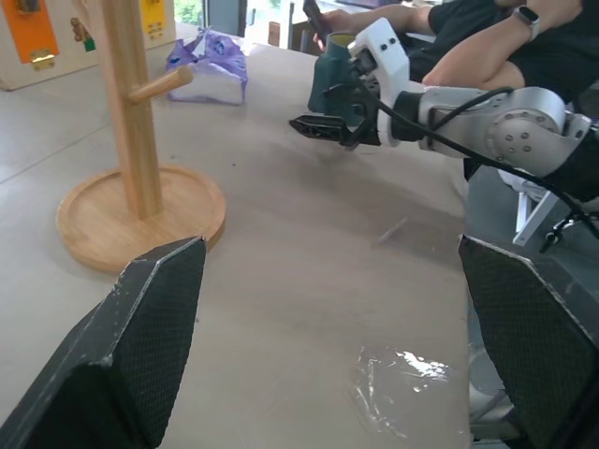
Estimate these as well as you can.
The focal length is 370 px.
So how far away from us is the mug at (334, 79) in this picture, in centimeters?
Approximately 43.4 cm.
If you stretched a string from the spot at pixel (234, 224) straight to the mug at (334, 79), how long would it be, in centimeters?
It comes to 23.6 cm.
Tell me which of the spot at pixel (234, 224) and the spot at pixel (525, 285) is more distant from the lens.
The spot at pixel (234, 224) is the more distant one.
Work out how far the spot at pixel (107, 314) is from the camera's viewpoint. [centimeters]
Estimated at 6.3 cm.
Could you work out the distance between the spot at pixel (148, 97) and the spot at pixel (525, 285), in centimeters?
Around 21.6 cm, point to point.
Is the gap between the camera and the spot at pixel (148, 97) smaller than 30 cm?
yes
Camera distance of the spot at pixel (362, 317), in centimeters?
Its depth is about 24.9 cm.
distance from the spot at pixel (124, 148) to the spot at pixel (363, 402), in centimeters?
About 21.7 cm apart.
